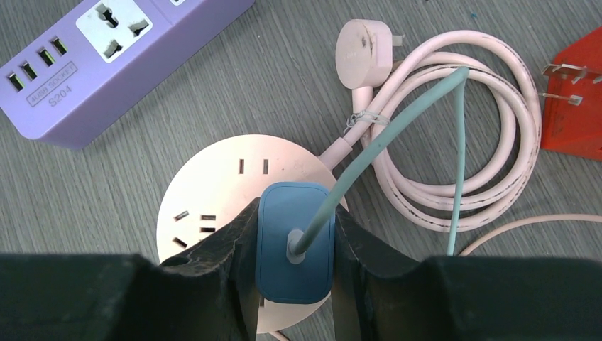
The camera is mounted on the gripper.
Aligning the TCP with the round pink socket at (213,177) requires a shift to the left.
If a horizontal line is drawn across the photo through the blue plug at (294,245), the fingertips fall above it.
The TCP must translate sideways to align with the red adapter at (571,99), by 15 cm right.
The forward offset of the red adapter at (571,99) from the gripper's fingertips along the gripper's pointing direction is 5 cm.
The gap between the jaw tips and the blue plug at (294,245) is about 4 cm.
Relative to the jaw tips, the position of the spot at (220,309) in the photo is lower.
